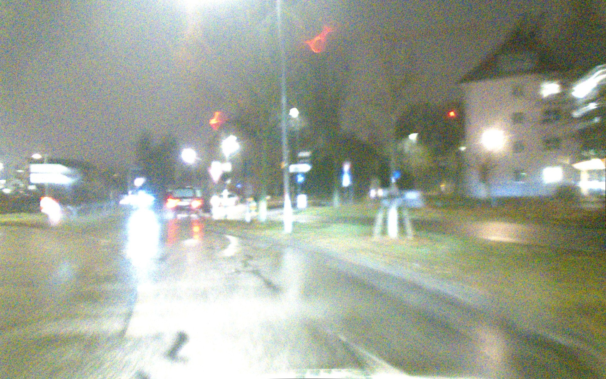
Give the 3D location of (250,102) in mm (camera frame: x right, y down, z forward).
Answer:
(-2237, -3097, 19755)

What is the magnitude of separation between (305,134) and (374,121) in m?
21.9

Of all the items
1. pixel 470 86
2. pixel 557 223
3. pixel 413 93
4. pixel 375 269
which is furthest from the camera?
pixel 470 86

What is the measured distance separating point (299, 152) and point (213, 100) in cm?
1575

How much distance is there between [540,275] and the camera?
8527 millimetres

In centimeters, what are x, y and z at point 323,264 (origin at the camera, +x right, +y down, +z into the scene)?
(32, 156, 1074)

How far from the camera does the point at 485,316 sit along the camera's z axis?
6194mm

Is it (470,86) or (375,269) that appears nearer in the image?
(375,269)

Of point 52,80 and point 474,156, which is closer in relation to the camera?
point 52,80

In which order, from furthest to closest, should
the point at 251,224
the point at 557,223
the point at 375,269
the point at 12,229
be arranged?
the point at 12,229 > the point at 251,224 > the point at 557,223 > the point at 375,269

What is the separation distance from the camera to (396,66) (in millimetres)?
13953

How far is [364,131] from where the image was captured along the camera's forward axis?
14373 mm

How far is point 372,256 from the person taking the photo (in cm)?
1090

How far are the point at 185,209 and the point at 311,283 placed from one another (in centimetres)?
2475

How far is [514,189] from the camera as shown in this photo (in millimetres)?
51706

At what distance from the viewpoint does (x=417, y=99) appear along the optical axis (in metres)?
13.6

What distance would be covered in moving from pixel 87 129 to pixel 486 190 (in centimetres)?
3694

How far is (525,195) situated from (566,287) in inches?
1873

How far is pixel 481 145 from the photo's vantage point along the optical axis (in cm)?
5335

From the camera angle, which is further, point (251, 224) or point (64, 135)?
point (64, 135)

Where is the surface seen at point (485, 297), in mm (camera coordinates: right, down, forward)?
(2373, 1415, 6791)

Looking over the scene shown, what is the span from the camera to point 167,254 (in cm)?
1316

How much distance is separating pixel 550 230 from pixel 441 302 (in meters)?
9.99
